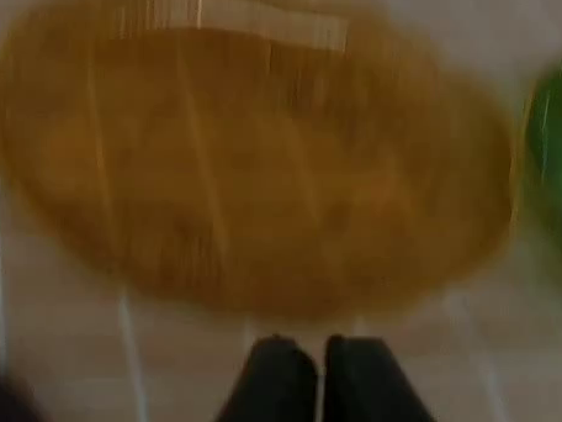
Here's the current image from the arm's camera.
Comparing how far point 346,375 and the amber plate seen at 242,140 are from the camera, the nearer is point 346,375.
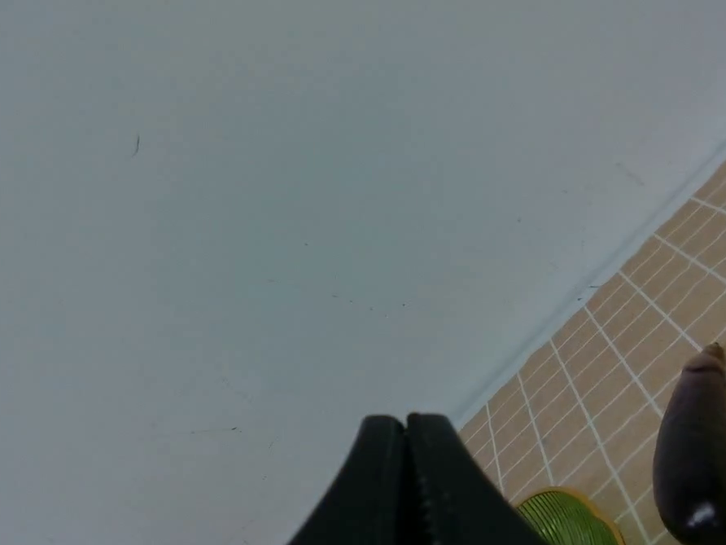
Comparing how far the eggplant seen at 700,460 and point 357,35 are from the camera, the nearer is the eggplant seen at 700,460.
